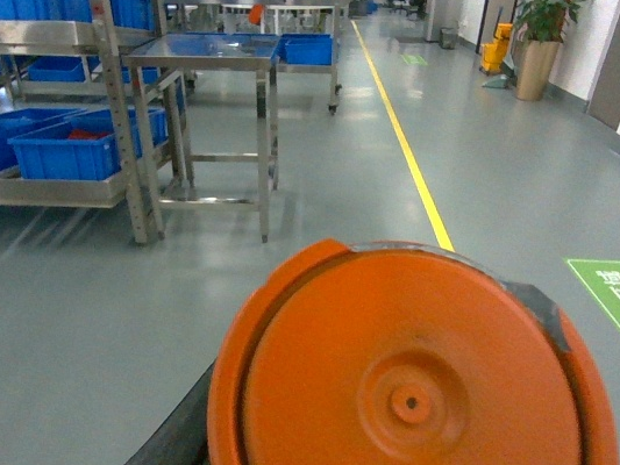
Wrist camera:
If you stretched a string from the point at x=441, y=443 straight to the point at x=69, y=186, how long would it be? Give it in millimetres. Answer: Just about 1933 millimetres.
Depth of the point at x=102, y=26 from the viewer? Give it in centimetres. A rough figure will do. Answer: 158 centimetres, roughly.
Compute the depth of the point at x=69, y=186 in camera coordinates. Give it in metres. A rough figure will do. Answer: About 1.75 metres from the camera.
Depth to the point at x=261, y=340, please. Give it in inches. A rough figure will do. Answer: Somewhere near 3 inches.
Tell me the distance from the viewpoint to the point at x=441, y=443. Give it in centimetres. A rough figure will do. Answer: That's 7 centimetres.
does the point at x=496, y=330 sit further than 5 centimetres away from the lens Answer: yep
